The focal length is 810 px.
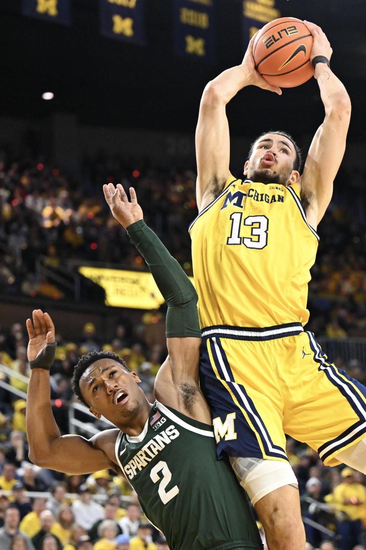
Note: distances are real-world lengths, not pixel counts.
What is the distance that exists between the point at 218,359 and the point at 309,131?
2092cm

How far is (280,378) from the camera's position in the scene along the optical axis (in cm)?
382

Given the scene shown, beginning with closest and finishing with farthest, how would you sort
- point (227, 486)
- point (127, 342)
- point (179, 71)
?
point (227, 486) → point (127, 342) → point (179, 71)

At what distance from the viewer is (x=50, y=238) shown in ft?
57.4

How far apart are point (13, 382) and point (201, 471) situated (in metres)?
8.58

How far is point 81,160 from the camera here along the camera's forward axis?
22.7 meters

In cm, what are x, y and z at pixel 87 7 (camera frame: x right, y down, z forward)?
(-203, -569, 1727)

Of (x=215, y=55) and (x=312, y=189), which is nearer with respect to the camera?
(x=312, y=189)

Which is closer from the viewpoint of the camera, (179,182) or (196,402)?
(196,402)

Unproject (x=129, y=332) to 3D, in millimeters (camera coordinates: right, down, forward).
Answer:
(-1102, 1172, 16547)

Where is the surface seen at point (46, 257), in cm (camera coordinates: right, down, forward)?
(-286, -37, 1697)

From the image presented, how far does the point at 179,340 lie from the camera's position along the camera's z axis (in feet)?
12.6

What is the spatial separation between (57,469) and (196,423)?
2.65 ft

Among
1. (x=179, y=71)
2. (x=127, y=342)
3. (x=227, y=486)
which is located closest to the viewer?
(x=227, y=486)

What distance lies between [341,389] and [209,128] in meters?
1.52

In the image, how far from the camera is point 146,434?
3844 mm

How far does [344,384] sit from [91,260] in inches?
567

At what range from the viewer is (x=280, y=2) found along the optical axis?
16.7 meters

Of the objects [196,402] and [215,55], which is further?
[215,55]

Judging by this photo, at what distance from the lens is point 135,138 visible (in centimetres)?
2431

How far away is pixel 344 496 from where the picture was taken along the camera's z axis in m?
11.0

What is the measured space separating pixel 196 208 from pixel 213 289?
17242mm

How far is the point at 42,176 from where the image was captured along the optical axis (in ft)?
63.6
